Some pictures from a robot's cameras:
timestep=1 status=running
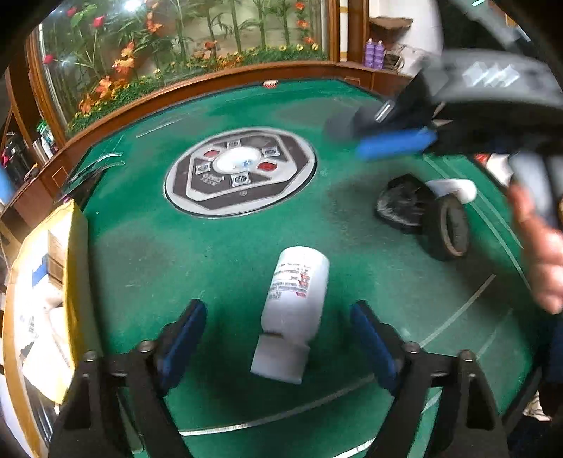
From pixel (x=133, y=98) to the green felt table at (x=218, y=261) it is 127.4 cm.
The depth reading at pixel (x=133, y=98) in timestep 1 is 78.8 cm.
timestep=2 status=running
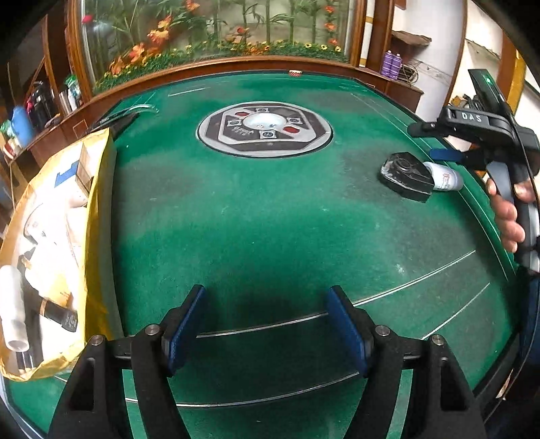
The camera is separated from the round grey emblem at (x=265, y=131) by 24.9 cm.
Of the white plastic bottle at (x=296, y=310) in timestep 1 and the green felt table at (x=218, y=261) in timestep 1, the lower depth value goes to the white plastic bottle.
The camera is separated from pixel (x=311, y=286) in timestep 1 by 12.0 cm.
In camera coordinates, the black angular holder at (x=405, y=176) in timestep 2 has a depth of 17.4 cm.
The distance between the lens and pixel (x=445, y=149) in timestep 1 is 11.5 cm.
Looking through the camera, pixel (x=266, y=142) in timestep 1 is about 27.6 cm away.
